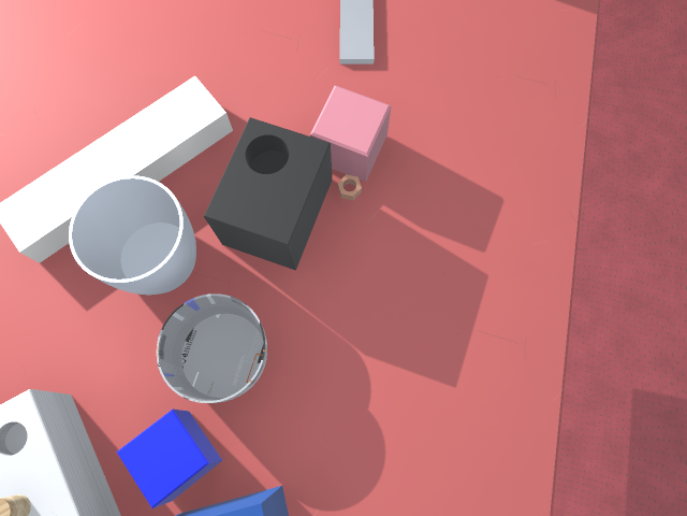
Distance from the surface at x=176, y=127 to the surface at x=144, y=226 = 61 millimetres
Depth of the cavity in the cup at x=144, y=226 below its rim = 48 millimetres
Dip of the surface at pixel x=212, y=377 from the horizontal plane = 0°
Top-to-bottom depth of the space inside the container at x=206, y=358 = 29 millimetres
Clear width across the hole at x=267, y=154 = 23 millimetres
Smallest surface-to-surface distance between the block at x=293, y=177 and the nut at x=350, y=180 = 5 millimetres
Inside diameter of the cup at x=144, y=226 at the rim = 53 millimetres
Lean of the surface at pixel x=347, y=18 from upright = 90°
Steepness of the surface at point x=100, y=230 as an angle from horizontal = 84°
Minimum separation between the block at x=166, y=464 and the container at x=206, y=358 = 7 millimetres
